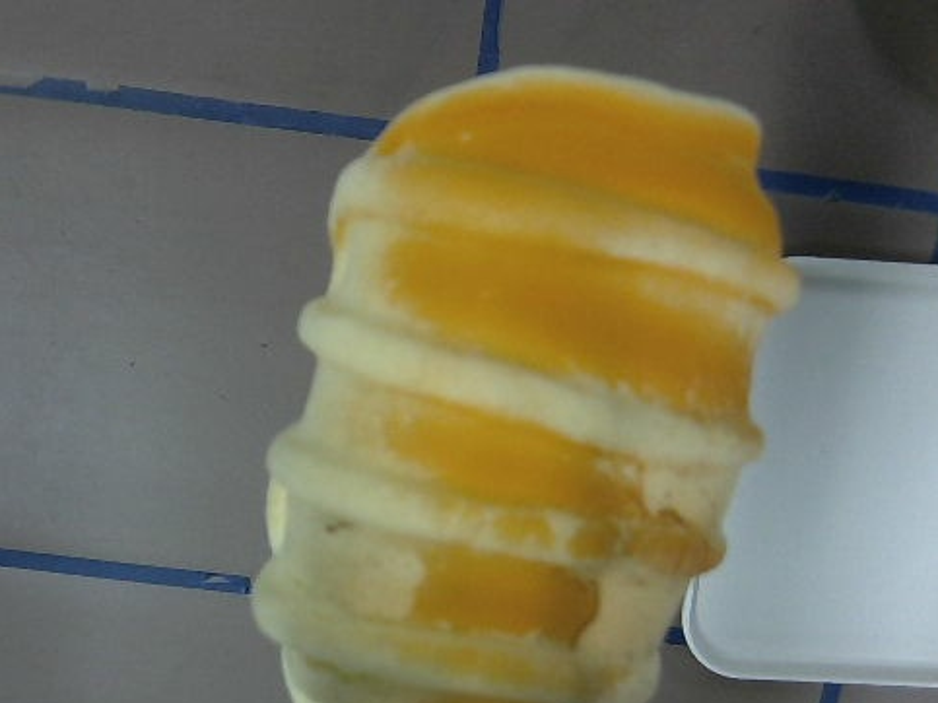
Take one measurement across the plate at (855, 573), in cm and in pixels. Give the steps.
Real size ≈ 22.5 cm
Edge pixels: (834, 680), (849, 261)
Size in pixels = √((849 - 834)² + (680 - 261)²) = 419 px
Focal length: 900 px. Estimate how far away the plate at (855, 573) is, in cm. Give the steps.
Distance from the camera = focal length · real size / size in pixels = 900 · 22.5 / 419 = 48.3 cm
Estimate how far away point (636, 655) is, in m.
0.116
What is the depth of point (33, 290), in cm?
45.1
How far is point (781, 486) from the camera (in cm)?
47.3
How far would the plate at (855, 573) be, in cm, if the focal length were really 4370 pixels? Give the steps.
Distance from the camera = focal length · real size / size in pixels = 4370 · 22.5 / 419 = 234.7 cm
